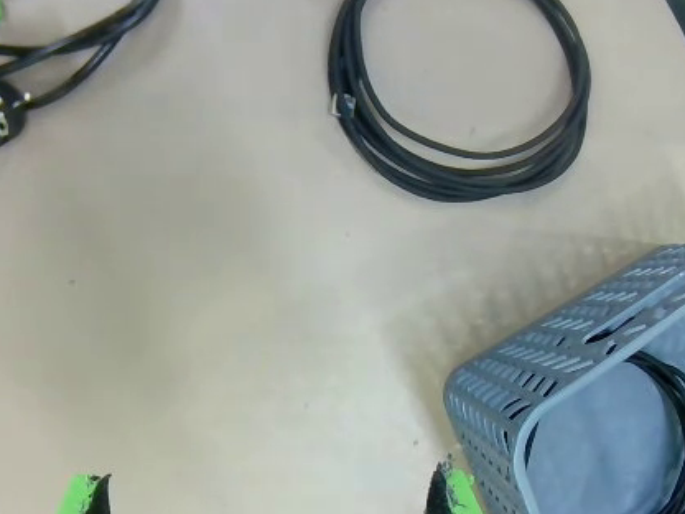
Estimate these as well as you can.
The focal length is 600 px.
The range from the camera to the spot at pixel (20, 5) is 0.306 m.
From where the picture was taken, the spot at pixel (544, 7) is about 0.350 m away.
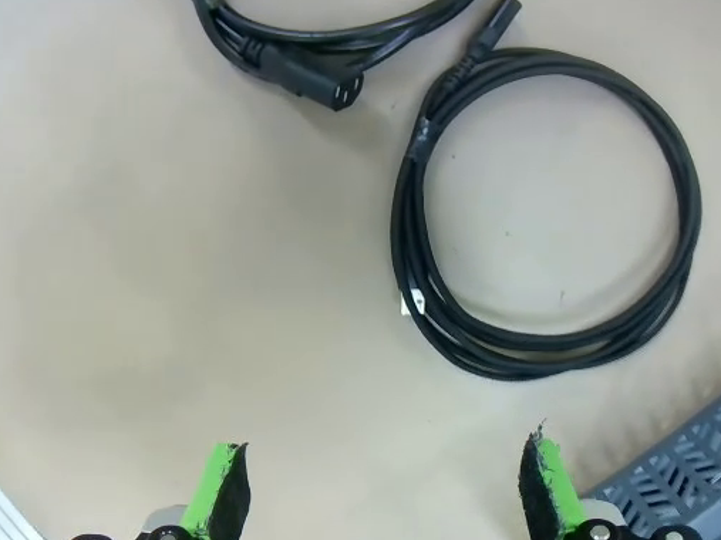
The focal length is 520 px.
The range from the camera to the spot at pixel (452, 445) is 0.269 m.
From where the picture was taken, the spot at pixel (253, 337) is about 0.263 m away.
